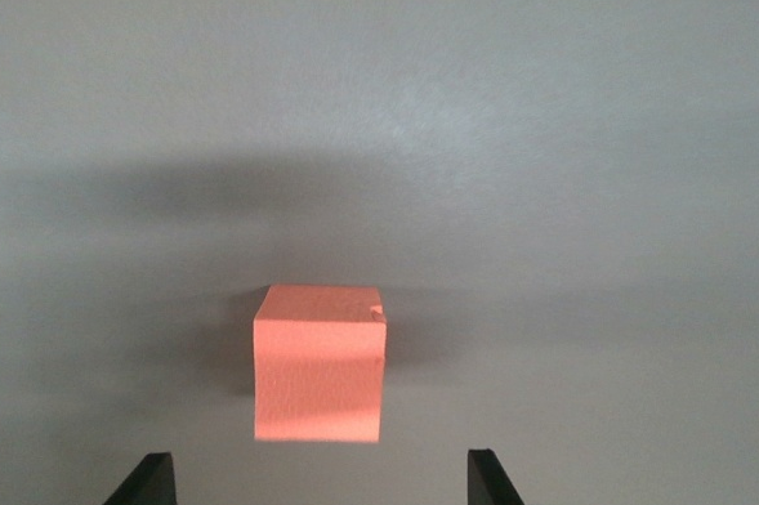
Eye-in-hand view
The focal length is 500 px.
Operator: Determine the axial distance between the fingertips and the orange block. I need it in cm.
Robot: 6.6cm
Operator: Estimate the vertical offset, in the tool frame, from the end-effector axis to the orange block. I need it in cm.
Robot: up: 1.1cm
